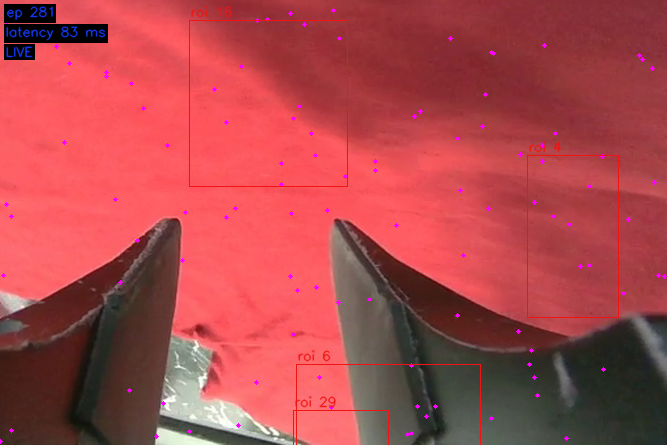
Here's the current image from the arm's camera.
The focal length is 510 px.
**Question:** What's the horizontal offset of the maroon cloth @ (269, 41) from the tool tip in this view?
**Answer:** 0.5 cm right

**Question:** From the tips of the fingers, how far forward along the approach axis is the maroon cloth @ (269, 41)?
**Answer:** 6.4 cm

